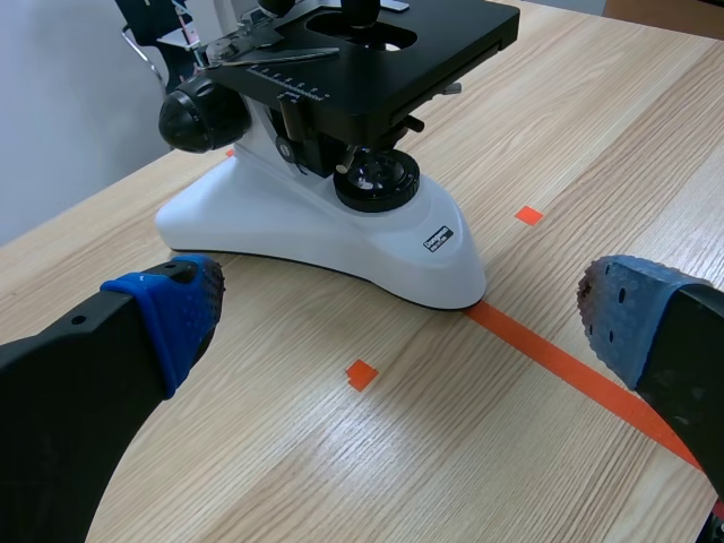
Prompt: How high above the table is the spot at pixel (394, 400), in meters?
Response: Its height is 0.000 meters.

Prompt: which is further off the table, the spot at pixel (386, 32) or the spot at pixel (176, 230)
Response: It's the spot at pixel (386, 32).

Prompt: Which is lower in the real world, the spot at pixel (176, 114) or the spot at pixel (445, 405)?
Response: It's the spot at pixel (445, 405).

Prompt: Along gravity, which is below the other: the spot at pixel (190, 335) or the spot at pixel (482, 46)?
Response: The spot at pixel (482, 46) is lower.

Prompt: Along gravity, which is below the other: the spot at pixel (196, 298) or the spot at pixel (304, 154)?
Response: It's the spot at pixel (304, 154).

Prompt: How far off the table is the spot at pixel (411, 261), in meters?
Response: It's 0.054 meters up.

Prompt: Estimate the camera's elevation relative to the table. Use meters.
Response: The camera is at 0.292 meters.

